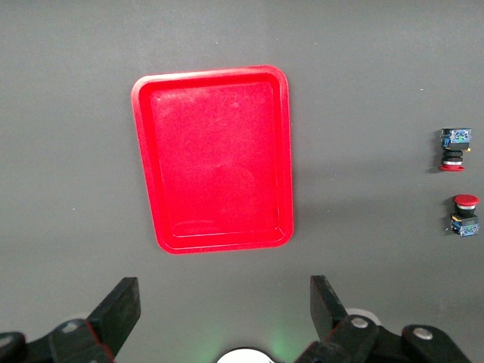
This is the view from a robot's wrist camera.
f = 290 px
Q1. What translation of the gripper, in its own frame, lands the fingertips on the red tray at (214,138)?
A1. Left 45 mm, up 115 mm and forward 385 mm

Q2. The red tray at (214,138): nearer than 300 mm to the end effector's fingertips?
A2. No

